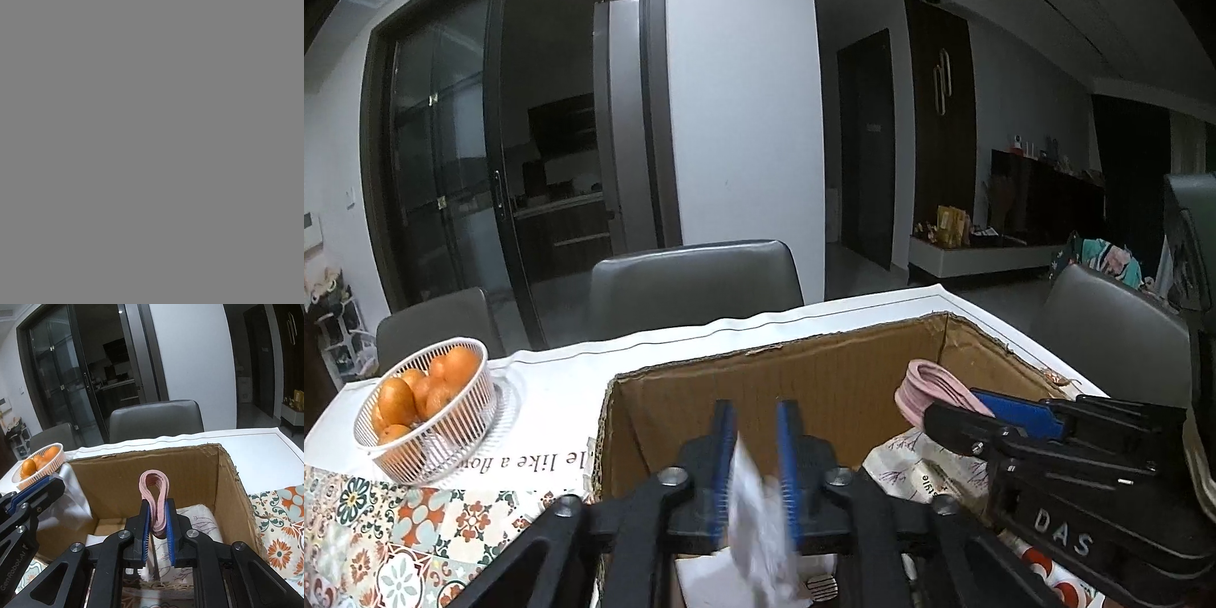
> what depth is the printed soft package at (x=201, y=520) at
The z-distance from the camera to the printed soft package at (x=201, y=520) is 154 mm.
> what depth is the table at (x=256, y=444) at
The z-distance from the camera to the table at (x=256, y=444) is 397 mm.
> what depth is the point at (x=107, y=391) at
The z-distance from the camera to the point at (x=107, y=391) is 3167 mm.
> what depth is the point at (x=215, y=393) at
The z-distance from the camera to the point at (x=215, y=393) is 1153 mm.
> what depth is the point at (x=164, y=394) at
The z-distance from the camera to the point at (x=164, y=394) is 1254 mm.
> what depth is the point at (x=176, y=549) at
The z-distance from the camera to the point at (x=176, y=549) is 67 mm.
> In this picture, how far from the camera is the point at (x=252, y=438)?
The camera is separated from the point at (x=252, y=438) by 429 mm.
